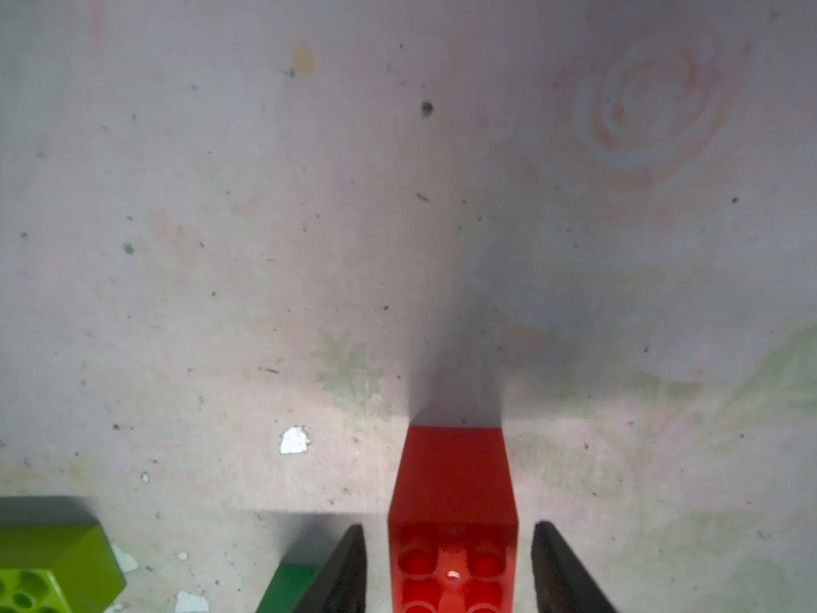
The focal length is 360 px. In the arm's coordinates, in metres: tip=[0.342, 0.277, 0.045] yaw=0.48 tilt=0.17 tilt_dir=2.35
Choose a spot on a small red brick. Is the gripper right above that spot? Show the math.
Small red brick: at (451, 483)
Where the gripper would land: (445, 536)
Offset right in the picture ≈ 0.002 m
Offset up in the picture ≈ 0.012 m
Picture right, in the arm's axes = (cos(yaw), sin(yaw)) = (cos(0.48), sin(0.48)) = (0.887, 0.462)
Picture up, in the arm's axes = (-sin(yaw), cos(yaw)) = (-0.462, 0.887)
Move = offset right × picture right + offset up × picture up = 0.002 × (0.887, 0.462) + 0.012 × (-0.462, 0.887) = (-0.004, 0.012) m
Goal = tip + move = (0.342, 0.277) + (-0.004, 0.012) = (0.338, 0.289) m
Length of the move = √((-0.004)² + 0.012²) = 0.013 m
Lined up (within 0.02 m)? 0.013 < 0.02, so yes
